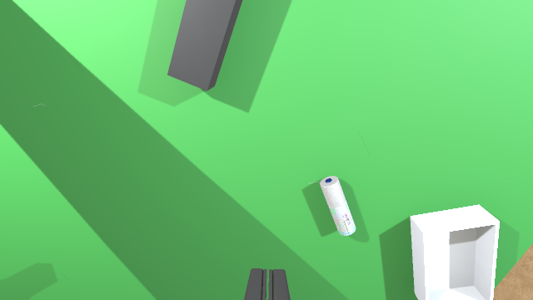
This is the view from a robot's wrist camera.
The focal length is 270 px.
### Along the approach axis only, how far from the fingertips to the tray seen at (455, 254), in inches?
To be level with the tray seen at (455, 254), the gripper must still advance 7.0 inches.

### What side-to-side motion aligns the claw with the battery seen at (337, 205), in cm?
The side-to-side move that centers the gripper on the battery seen at (337, 205) is 7.5 centimetres to the right.

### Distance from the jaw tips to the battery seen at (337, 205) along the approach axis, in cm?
For the fingertips to be even with the battery seen at (337, 205), the arm must advance 16.1 centimetres.

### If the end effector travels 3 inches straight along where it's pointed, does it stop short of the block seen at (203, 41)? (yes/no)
Yes

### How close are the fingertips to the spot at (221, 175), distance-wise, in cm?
Distance from the claw tips to the spot at (221, 175) is estimated at 19.5 centimetres.

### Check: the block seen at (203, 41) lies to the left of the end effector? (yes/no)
Yes

